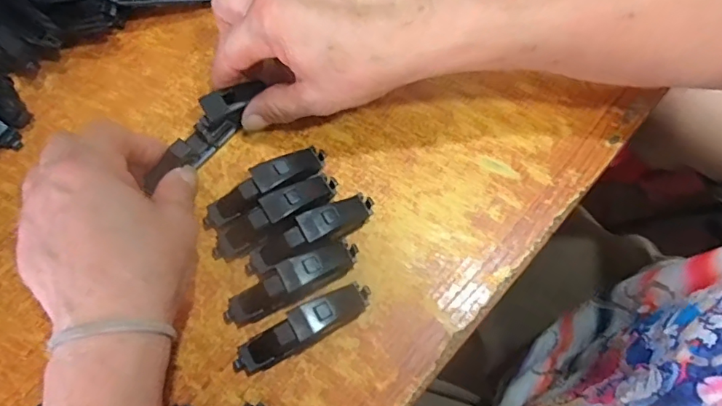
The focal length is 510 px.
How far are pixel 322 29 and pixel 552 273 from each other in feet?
1.081

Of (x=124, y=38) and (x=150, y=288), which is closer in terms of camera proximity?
(x=150, y=288)

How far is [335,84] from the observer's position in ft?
0.886

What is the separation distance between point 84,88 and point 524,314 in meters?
0.408

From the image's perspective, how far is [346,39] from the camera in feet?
0.852

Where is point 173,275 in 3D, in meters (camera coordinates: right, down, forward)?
(-0.089, 0.035, 0.242)

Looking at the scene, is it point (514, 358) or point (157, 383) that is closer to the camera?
point (157, 383)

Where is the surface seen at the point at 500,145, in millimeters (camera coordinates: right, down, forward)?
(91, -38, 332)

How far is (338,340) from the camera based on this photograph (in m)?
0.290

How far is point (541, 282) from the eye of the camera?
474 millimetres

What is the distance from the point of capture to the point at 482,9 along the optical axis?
0.257m

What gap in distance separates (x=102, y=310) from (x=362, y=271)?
0.140 metres

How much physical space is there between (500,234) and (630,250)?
229 mm

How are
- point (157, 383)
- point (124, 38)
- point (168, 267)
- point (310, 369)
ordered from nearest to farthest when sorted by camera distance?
point (157, 383) < point (168, 267) < point (310, 369) < point (124, 38)

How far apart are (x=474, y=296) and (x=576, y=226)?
0.723 ft

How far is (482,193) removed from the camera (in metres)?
0.321

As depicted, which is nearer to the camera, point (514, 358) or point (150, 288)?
point (150, 288)

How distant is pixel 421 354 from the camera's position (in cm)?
28.8

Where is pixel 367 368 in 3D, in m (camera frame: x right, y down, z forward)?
(0.003, 0.093, 0.284)

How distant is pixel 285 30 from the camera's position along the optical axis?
259 mm

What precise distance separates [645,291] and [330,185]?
0.221 m

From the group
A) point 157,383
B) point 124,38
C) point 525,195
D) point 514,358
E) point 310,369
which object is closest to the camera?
point 157,383

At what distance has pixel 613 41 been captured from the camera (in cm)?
26.7
